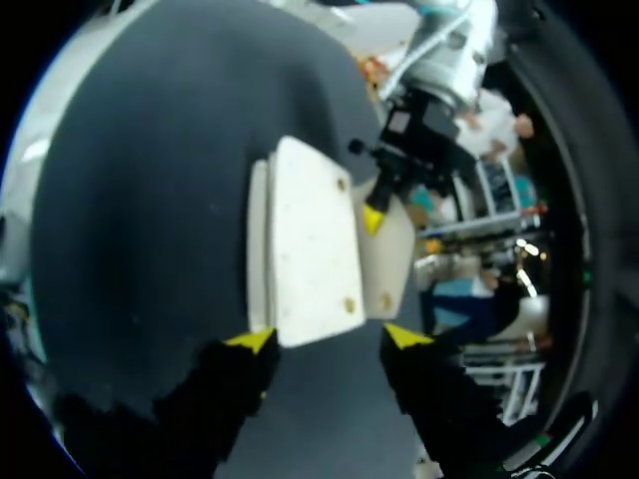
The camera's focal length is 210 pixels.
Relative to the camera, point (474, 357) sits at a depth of 220.6 cm.
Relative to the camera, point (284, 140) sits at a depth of 19.3 cm.
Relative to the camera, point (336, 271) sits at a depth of 22.1 cm.
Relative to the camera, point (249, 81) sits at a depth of 22.8 cm.
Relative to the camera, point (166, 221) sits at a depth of 14.9 cm.
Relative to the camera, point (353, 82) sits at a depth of 48.0 cm.
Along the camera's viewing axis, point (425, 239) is 239.5 cm out.
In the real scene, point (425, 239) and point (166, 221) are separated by 260.8 cm, point to point.
